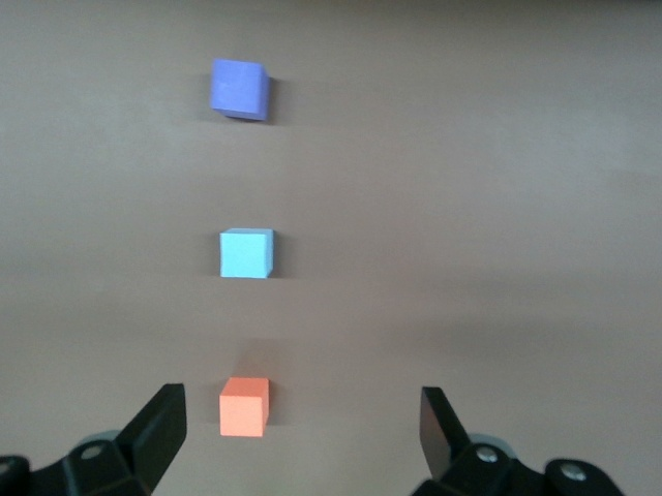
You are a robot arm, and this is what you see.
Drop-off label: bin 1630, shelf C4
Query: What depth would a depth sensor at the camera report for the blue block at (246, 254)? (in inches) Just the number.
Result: 20.9
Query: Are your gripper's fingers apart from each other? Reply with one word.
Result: Yes
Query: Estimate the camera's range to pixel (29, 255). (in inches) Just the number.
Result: 23.3
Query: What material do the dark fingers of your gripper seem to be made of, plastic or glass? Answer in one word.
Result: Plastic
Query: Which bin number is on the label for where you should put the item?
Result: The label says bin 1630.
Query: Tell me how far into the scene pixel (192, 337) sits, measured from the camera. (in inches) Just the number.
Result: 24.3
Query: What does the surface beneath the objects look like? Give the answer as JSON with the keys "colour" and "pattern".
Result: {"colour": "grey", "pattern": "plain"}
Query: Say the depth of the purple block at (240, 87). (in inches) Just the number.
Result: 19.7
